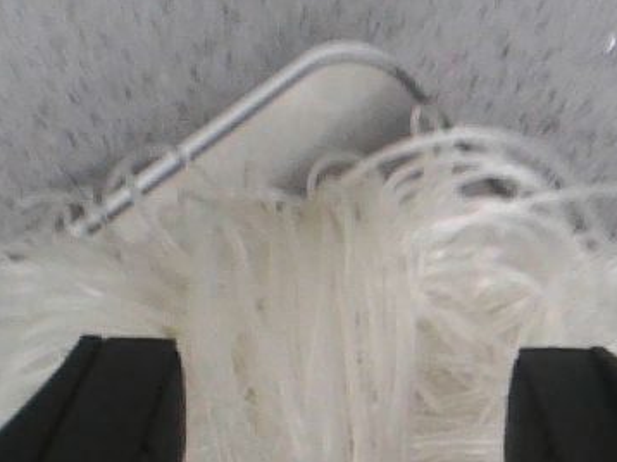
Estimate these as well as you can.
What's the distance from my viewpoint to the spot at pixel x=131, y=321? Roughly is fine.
8 inches
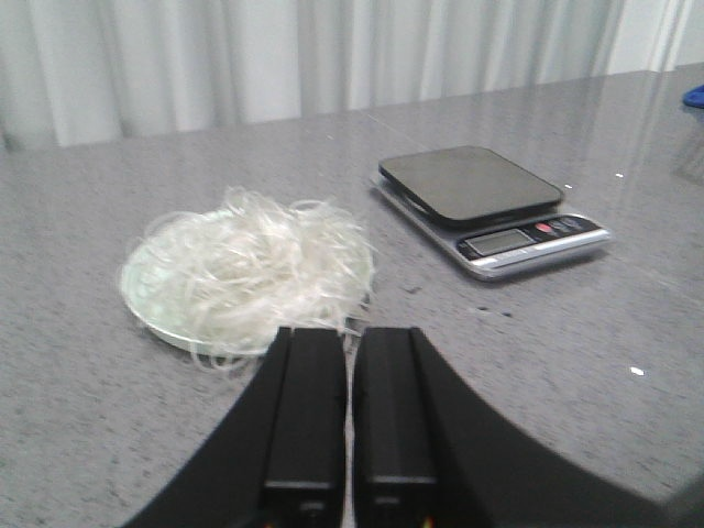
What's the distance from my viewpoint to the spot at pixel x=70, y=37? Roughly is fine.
24 inches
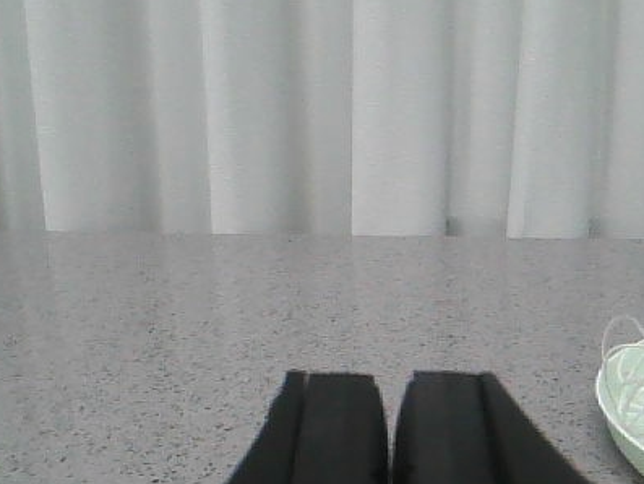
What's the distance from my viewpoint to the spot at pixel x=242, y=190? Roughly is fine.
30 inches
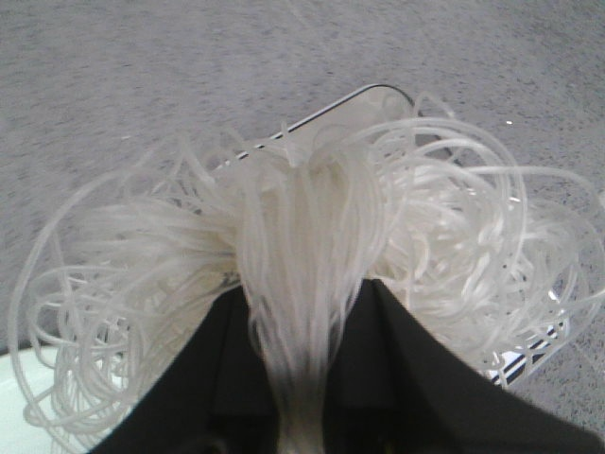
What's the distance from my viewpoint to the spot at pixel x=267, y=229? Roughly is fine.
4 inches
